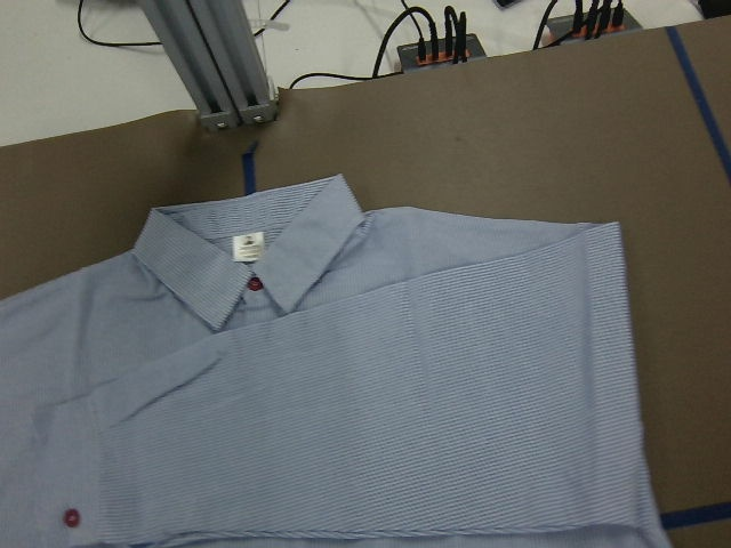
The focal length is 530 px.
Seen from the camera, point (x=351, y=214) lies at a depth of 17 in.
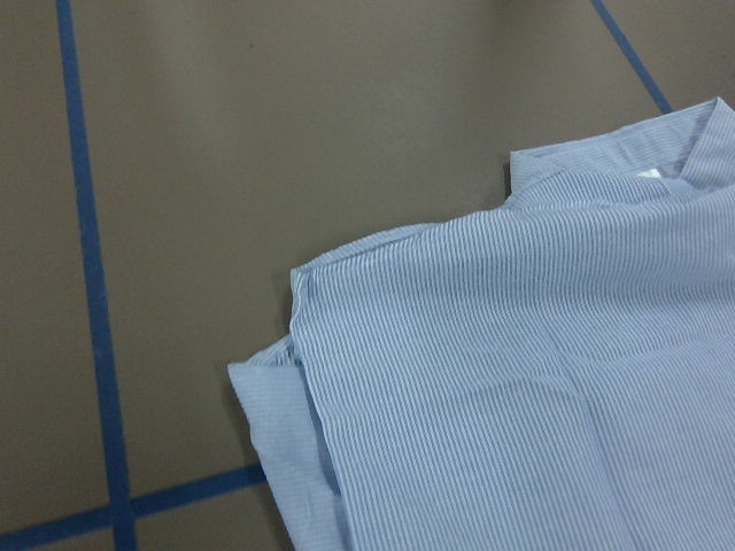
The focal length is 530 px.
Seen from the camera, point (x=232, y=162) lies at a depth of 13 in.
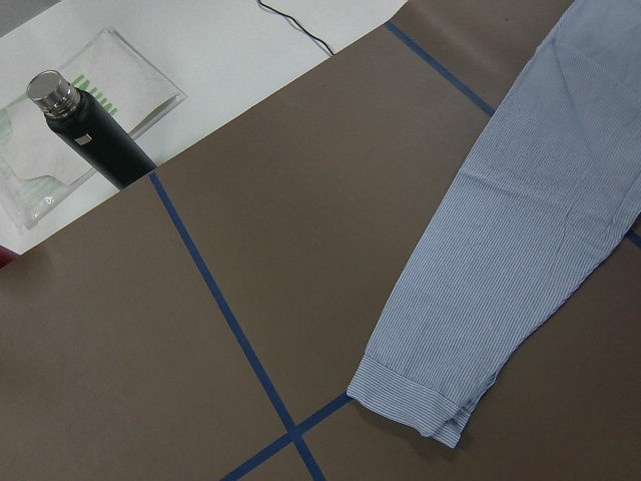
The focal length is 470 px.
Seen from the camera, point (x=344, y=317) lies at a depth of 20 in.
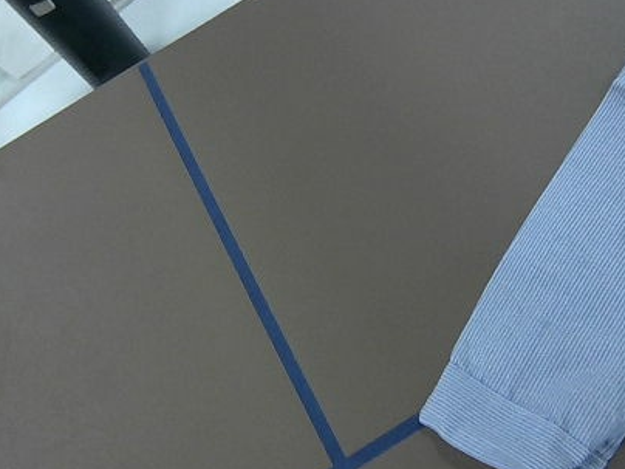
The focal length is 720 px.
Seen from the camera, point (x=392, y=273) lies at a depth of 21 in.
